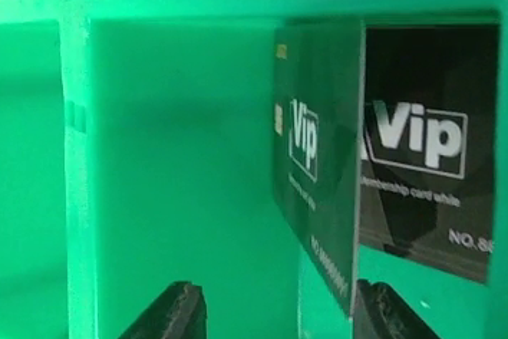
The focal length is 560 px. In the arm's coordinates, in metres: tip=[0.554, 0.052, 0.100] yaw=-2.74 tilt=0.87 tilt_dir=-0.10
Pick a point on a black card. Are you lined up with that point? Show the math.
Black card: pixel (317, 186)
Spot straight below the gripper: (450, 247)
Error right in the image ≈ -0.014 m
Error up in the image ≈ 0.017 m
Image right, in the arm's axes = (cos(yaw), sin(yaw)) = (cos(-2.74), sin(-2.74)) = (-0.920, -0.391)
Image up, in the arm's axes = (-sin(yaw), cos(yaw)) = (0.391, -0.920)
Move = error right × image right + error up × image up = -0.014 × (-0.920, -0.391) + 0.017 × (0.391, -0.920) = (0.020, -0.010) m
New position = tip + move = (0.554, 0.052) + (0.020, -0.010) = (0.574, 0.042) m
Distance to move = √(0.020² + (-0.010)²) = 0.022 m
Lined up (within 0.02 m)? 0.022 ≥ 0.02, so no
